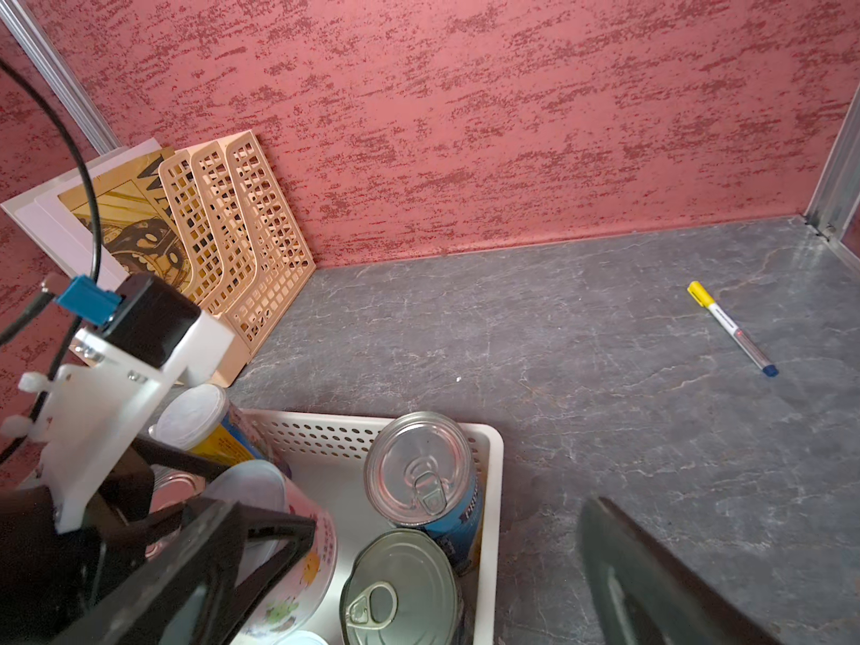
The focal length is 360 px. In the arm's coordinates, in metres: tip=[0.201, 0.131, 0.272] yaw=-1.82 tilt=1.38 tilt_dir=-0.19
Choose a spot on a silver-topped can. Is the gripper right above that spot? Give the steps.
Silver-topped can: at (402, 603)
Where the gripper would land: below the image
Gap right in the image: about -0.049 m
Gap up in the image: about 0.029 m
Image right, in the arm's axes = (cos(yaw), sin(yaw)) = (cos(-1.82), sin(-1.82)) = (-0.247, -0.969)
Image up, in the arm's axes = (-sin(yaw), cos(yaw)) = (0.969, -0.247)
Move = gap right * image right + gap up * image up = -0.049 * (-0.247, -0.969) + 0.029 * (0.969, -0.247) = (0.040, 0.040) m
Target = tip + move = (0.201, 0.131) + (0.040, 0.040) = (0.241, 0.171) m
Length of the move = sqrt(0.040^2 + 0.040^2) = 0.057 m
Lined up (within 0.02 m)? 0.057 >= 0.02, so no
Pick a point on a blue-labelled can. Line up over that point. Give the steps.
Blue-labelled can: at (420, 471)
Where the gripper would land: below the image
Gap right in the image: about -0.035 m
Gap up in the image: about 0.105 m
Image right, in the arm's axes = (cos(yaw), sin(yaw)) = (cos(-1.82), sin(-1.82)) = (-0.247, -0.969)
Image up, in the arm's axes = (-sin(yaw), cos(yaw)) = (0.969, -0.247)
Move = gap right * image right + gap up * image up = -0.035 * (-0.247, -0.969) + 0.105 * (0.969, -0.247) = (0.110, 0.008) m
Target = tip + move = (0.201, 0.131) + (0.110, 0.008) = (0.311, 0.139) m
Length of the move = sqrt(0.110^2 + 0.008^2) = 0.110 m
Lined up before the move (within 0.02 m)? 0.110 >= 0.02, so no
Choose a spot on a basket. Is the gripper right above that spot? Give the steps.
Basket: at (323, 444)
Where the gripper would land: below the image
Gap right in the image: about -0.162 m
Gap up in the image: about 0.191 m
Image right, in the arm's axes = (cos(yaw), sin(yaw)) = (cos(-1.82), sin(-1.82)) = (-0.247, -0.969)
Image up, in the arm's axes = (-sin(yaw), cos(yaw)) = (0.969, -0.247)
Move = gap right * image right + gap up * image up = -0.162 * (-0.247, -0.969) + 0.191 * (0.969, -0.247) = (0.225, 0.110) m
Target = tip + move = (0.201, 0.131) + (0.225, 0.110) = (0.426, 0.241) m
Length of the move = sqrt(0.225^2 + 0.110^2) = 0.250 m
Lined up (within 0.02 m)? 0.250 >= 0.02, so no
